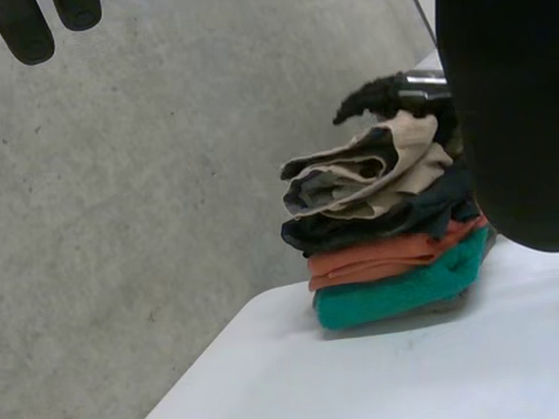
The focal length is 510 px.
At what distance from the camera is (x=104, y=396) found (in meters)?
0.698

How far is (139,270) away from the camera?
2.628 ft

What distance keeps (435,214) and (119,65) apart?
0.606 m

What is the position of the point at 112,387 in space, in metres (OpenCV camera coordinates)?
(-0.237, 0.252, 0.711)

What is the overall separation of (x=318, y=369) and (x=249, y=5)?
985 mm

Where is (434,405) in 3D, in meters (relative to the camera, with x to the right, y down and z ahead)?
(0.141, 0.179, 0.489)

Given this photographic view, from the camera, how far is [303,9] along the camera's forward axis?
1.526 metres

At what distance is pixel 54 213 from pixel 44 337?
172mm

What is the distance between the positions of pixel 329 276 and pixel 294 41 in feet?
3.061

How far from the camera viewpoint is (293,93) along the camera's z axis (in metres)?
1.340

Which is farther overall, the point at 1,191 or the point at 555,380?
the point at 1,191

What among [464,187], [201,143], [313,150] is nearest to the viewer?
[464,187]

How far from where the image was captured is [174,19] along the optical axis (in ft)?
3.395

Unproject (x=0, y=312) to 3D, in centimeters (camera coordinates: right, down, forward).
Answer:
(-35.0, 13.0, 61.1)

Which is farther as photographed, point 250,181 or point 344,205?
point 250,181

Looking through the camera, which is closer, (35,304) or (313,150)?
(35,304)

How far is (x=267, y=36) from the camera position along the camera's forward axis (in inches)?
51.83

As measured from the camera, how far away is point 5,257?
24.94 inches

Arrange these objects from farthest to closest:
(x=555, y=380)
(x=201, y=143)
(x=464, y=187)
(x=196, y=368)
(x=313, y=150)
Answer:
1. (x=313, y=150)
2. (x=201, y=143)
3. (x=196, y=368)
4. (x=464, y=187)
5. (x=555, y=380)

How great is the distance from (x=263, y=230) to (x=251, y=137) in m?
0.217

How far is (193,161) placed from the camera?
96.8 cm

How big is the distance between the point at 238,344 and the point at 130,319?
177 mm

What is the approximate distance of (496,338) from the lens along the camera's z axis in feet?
1.760
